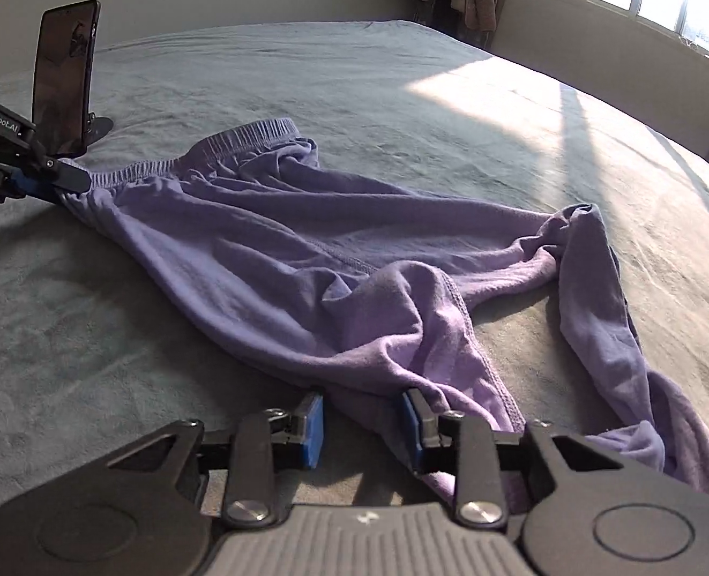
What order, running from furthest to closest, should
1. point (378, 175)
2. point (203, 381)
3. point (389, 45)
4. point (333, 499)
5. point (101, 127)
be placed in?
point (389, 45)
point (101, 127)
point (378, 175)
point (203, 381)
point (333, 499)

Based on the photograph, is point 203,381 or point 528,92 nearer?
point 203,381

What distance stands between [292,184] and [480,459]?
23.3cm

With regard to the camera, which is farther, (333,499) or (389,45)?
(389,45)

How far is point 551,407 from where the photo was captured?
16.9 cm

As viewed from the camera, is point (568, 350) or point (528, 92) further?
point (528, 92)

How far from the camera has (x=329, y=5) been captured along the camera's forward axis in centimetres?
177.2

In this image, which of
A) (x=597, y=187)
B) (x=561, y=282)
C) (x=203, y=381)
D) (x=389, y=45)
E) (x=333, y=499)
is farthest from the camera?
(x=389, y=45)

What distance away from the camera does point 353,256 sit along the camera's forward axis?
208 millimetres

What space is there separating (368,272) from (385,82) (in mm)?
499

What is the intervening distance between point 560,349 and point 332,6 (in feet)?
7.411

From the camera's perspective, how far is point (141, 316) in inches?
6.91

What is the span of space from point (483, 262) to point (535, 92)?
81.1 centimetres

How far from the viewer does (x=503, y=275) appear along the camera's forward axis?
8.86 inches

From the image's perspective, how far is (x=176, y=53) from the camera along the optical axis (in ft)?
2.169

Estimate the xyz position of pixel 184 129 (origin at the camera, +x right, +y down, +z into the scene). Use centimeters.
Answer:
(-17.0, -15.8, 34.9)

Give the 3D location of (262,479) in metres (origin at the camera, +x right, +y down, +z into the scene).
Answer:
(-0.017, 0.034, 0.065)

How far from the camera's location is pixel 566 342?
0.204 m

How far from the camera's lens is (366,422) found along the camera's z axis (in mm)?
134

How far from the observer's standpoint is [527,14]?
1856 mm

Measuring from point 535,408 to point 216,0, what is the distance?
1893 mm

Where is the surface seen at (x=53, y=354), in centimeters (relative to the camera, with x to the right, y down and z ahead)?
(-14.4, 3.1, 14.9)

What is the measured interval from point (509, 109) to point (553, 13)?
2016 millimetres
